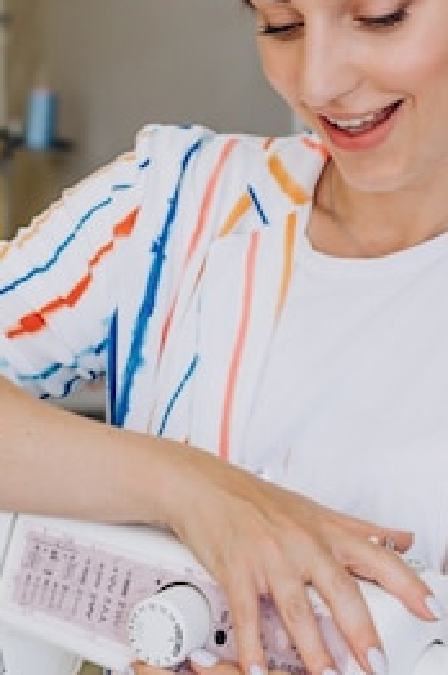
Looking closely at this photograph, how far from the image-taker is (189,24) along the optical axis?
4.06m

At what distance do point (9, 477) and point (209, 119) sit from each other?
9.01 ft

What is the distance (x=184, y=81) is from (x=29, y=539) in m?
2.91

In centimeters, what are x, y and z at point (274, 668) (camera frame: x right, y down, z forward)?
(3, 21, 117)

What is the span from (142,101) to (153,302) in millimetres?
2940

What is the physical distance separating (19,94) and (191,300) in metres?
4.05

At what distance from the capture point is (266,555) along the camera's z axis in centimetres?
118

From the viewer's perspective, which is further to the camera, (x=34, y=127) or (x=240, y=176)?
(x=34, y=127)

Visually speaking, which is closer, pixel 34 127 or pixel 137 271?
pixel 137 271

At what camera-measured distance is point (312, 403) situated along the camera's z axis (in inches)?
54.3

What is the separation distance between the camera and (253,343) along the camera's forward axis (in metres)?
1.41

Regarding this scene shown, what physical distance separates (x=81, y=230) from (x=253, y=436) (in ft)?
0.71

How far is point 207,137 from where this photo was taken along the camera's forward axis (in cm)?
152

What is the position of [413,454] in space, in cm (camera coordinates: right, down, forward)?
(14, 9, 133)

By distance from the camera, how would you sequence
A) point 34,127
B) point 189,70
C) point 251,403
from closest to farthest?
point 251,403 → point 189,70 → point 34,127

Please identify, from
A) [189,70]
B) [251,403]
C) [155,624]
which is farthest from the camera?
[189,70]

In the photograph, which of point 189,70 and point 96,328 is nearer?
point 96,328

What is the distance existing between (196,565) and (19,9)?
4323 millimetres

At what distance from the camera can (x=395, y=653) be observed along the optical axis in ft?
3.72

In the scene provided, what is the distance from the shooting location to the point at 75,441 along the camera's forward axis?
50.7 inches

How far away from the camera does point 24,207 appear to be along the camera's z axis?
5.42 m

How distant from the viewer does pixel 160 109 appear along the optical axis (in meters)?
4.26

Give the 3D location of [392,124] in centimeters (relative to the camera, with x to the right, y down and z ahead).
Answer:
(12, -15, 133)
